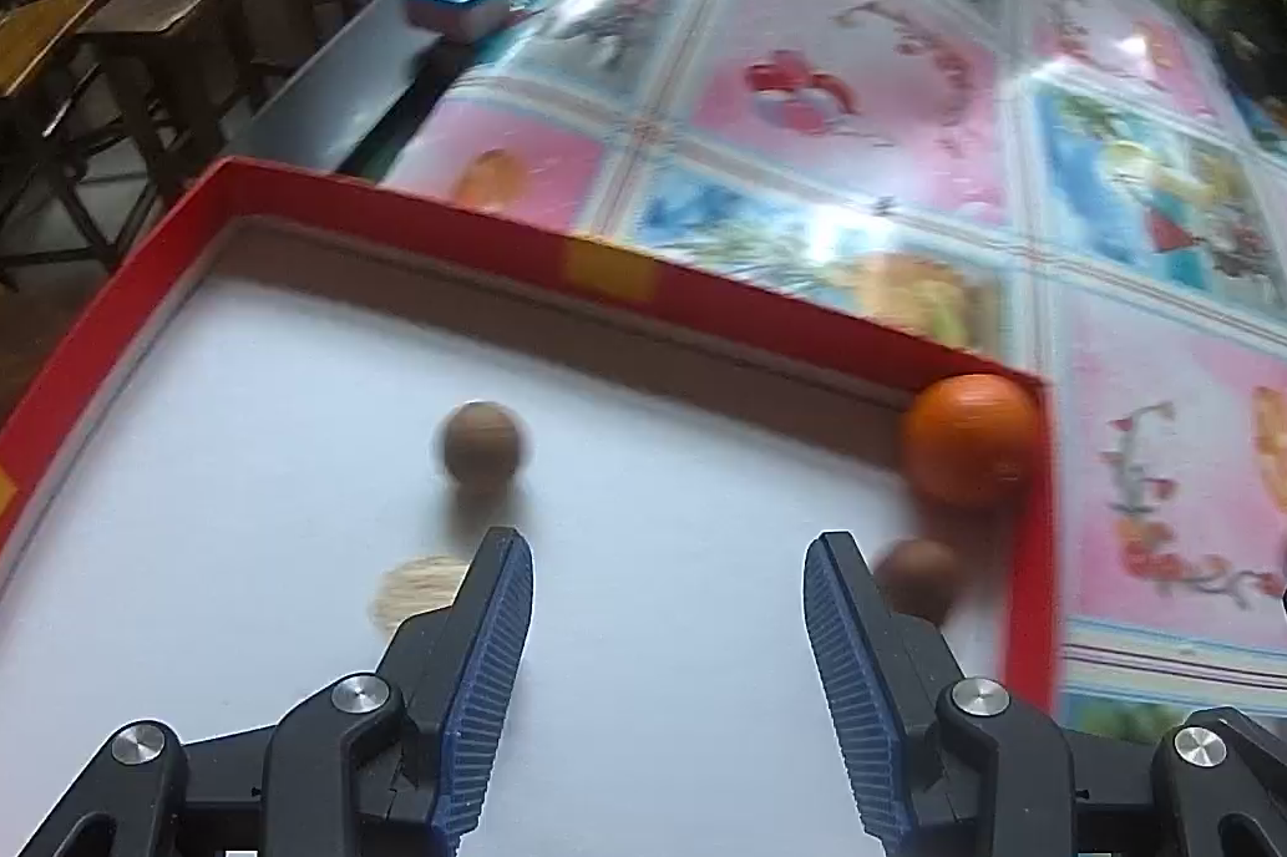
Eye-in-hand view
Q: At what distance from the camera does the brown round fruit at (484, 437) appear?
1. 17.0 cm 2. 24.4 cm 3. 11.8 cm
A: 1
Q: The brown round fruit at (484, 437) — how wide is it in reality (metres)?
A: 0.020 m
